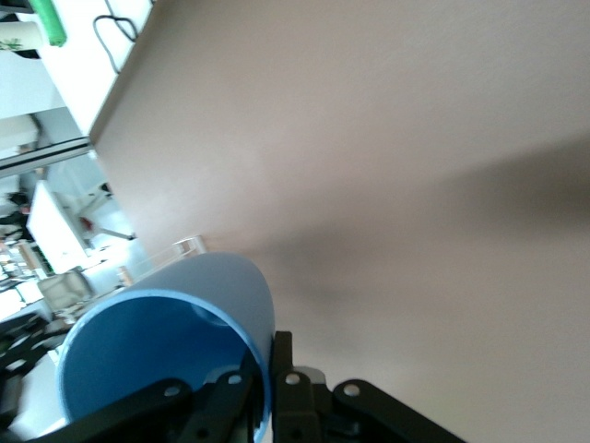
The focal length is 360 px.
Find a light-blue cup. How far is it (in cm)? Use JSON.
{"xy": [185, 323], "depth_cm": 20.8}
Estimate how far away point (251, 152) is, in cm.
59.4
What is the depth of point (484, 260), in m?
0.397
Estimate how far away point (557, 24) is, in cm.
27.4
